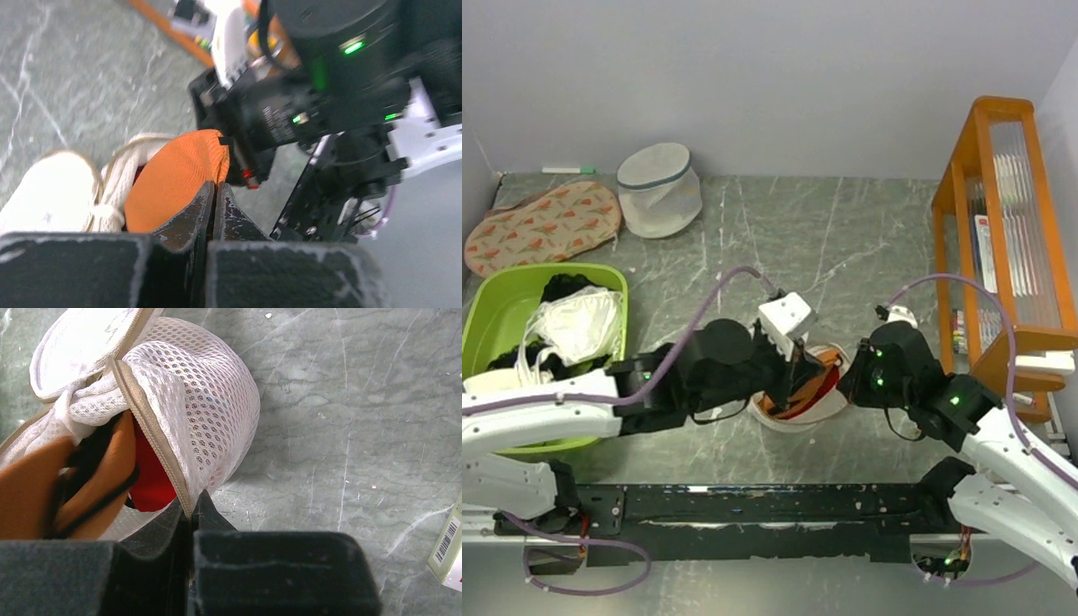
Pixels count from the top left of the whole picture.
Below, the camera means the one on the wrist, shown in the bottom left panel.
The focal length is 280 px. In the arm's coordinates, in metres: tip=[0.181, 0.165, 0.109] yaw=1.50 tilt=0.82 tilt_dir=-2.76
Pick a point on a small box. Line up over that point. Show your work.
Small box: pixel (454, 539)
Where the gripper would land: (250, 465)
Offset right in the picture ≈ 0.137 m
Offset up in the picture ≈ -0.033 m
Picture right, in the arm's axes = (cos(yaw), sin(yaw)) = (cos(1.50), sin(1.50)) = (0.071, 0.997)
Picture up, in the arm's axes = (-sin(yaw), cos(yaw)) = (-0.997, 0.071)
Move = offset right · picture right + offset up · picture up = 0.137 · (0.071, 0.997) + (-0.033) · (-0.997, 0.071) = (0.043, 0.134) m
Target = tip + move = (0.181, 0.165) + (0.043, 0.134) = (0.224, 0.299) m
Length of the move = √(0.043² + 0.134²) = 0.141 m
Lined up before the move (within 0.02 m)? 0.141 ≥ 0.02, so no
